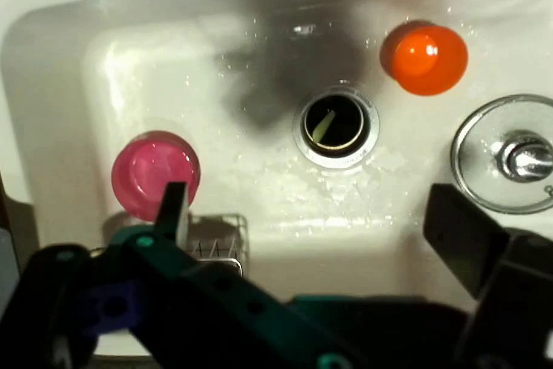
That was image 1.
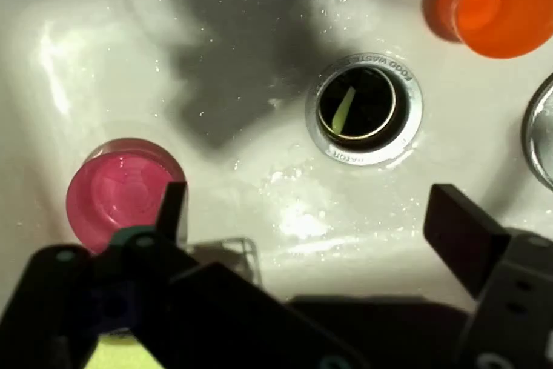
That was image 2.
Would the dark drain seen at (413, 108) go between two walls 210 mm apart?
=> Yes.
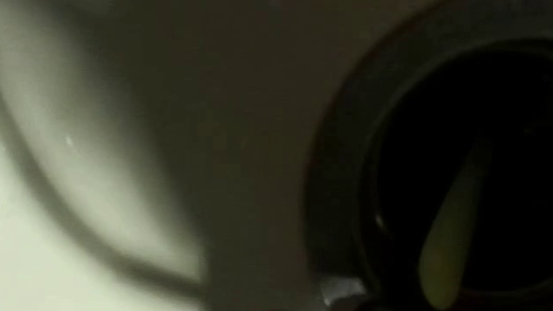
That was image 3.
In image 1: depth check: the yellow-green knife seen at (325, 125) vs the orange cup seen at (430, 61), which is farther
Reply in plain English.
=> Comparing the yellow-green knife seen at (325, 125) with the orange cup seen at (430, 61), the object at greater depth is the yellow-green knife.
